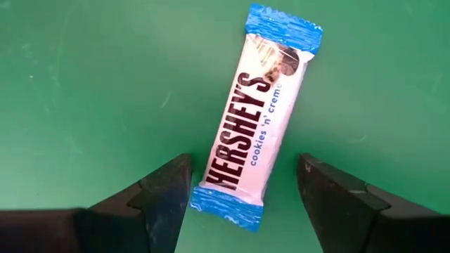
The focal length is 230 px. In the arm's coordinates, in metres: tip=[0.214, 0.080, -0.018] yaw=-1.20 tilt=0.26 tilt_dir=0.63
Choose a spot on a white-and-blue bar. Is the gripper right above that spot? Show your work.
White-and-blue bar: at (256, 112)
Going straight down, the gripper lands at: (245, 164)
Error right in the picture ≈ 0.003 m
Error up in the picture ≈ 0.025 m
Picture right, in the arm's axes = (cos(yaw), sin(yaw)) = (cos(-1.20), sin(-1.20)) = (0.362, -0.932)
Picture up, in the arm's axes = (-sin(yaw), cos(yaw)) = (0.932, 0.362)
Move = error right × picture right + error up × picture up = 0.003 × (0.362, -0.932) + 0.025 × (0.932, 0.362) = (0.024, 0.006) m
Target = tip + move = (0.214, 0.080) + (0.024, 0.006) = (0.238, 0.086) m
Distance to move = √(0.024² + 0.006²) = 0.025 m
Lined up (within 0.02 m)? 0.025 ≥ 0.02, so no
